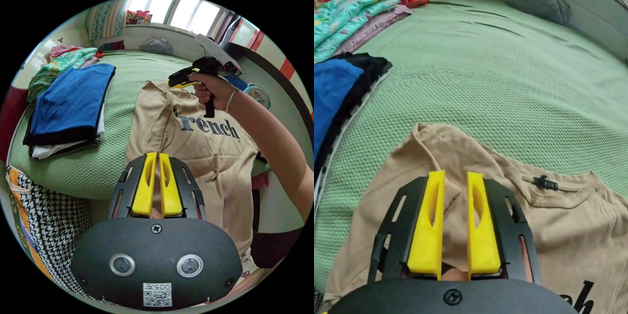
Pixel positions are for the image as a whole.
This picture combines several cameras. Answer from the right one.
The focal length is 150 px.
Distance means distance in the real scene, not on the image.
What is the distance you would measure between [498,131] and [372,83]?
27.9cm

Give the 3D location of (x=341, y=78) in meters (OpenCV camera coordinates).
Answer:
(-0.222, -0.149, 0.198)

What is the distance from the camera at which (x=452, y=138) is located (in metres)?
0.234

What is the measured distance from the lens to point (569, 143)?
27.1 centimetres

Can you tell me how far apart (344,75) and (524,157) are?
1.131 ft

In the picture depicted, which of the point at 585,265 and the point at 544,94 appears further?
the point at 544,94

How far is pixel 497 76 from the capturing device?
32.5 centimetres

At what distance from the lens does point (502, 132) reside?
10.15 inches

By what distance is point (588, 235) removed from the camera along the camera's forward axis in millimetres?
186

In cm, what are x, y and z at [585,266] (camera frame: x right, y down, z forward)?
(19.7, 17.0, 17.6)

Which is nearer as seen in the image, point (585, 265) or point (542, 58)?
point (585, 265)

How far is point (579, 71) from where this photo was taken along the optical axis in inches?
16.66

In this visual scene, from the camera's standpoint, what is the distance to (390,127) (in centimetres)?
24.3

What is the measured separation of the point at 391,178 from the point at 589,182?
0.336 metres

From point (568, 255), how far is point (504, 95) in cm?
30.5

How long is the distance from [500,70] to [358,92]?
1.001ft

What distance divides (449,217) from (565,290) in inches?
8.87

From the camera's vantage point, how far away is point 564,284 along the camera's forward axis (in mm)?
166

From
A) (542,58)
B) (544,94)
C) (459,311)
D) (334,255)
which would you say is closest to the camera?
(459,311)

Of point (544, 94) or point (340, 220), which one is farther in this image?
point (544, 94)

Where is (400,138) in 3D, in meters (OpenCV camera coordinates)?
(-0.113, -0.033, 0.236)

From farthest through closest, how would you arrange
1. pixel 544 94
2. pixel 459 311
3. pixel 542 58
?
pixel 542 58, pixel 544 94, pixel 459 311

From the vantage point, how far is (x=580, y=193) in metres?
0.226
